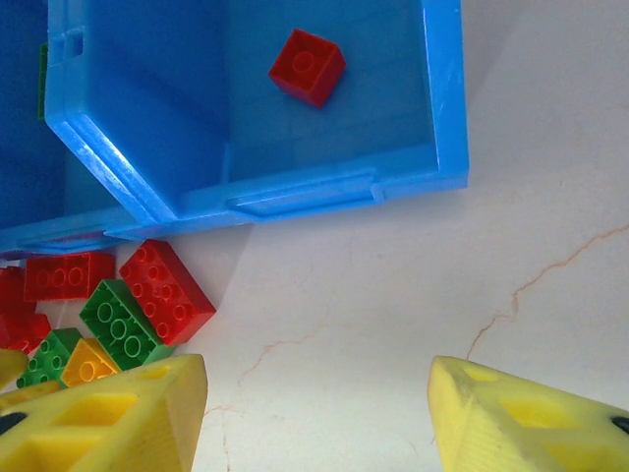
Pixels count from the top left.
Q: What's the distance between the red brick at x=308, y=65 and the spot at x=525, y=97?
(A) 430 mm
(B) 120 mm
(C) 228 mm
A: B
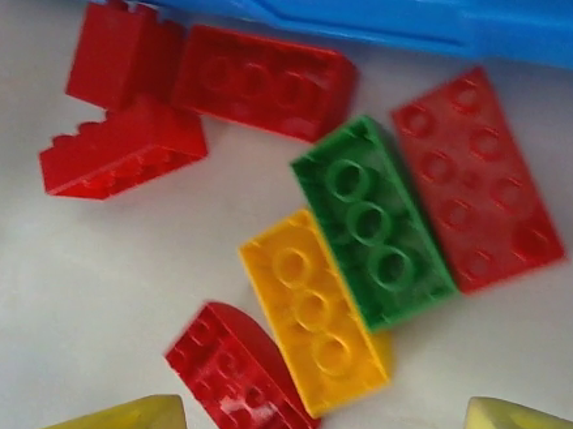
Q: What's the distance between the spot at x=551, y=360 and the bench at x=21, y=303?
(A) 252 mm
(B) 377 mm
A: A
